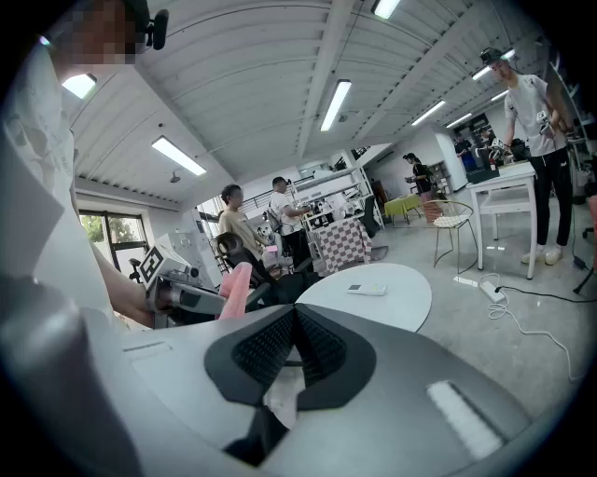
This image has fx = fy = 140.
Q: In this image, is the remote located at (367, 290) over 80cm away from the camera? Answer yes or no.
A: no
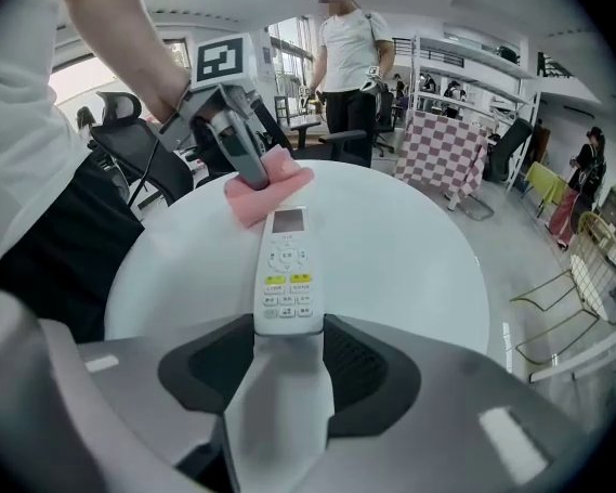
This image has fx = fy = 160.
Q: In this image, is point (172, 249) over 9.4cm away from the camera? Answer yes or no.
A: yes
